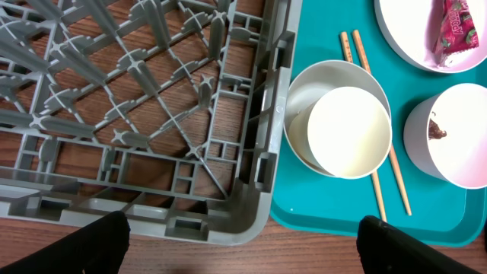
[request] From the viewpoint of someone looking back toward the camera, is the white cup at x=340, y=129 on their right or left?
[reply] Left.
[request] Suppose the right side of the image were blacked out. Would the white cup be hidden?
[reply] Yes.
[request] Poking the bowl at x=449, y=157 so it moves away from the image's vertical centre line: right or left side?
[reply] Left.
